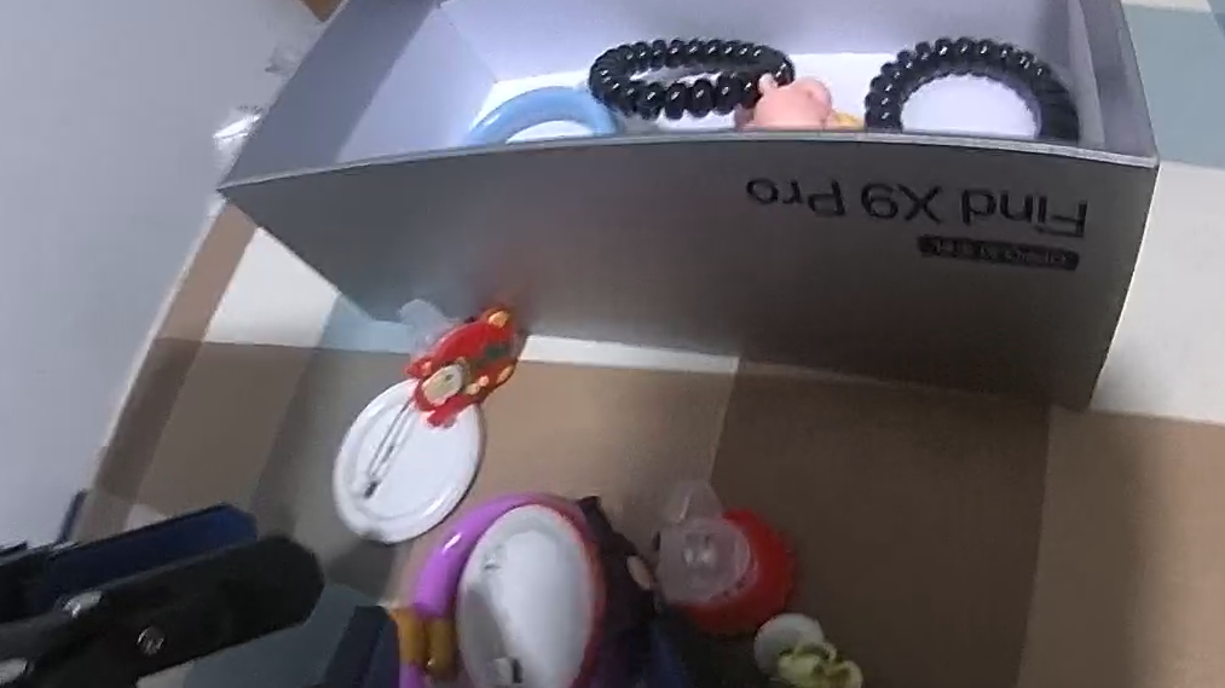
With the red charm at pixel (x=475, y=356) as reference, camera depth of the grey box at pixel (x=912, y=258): closer.
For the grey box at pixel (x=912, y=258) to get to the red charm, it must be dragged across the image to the left.
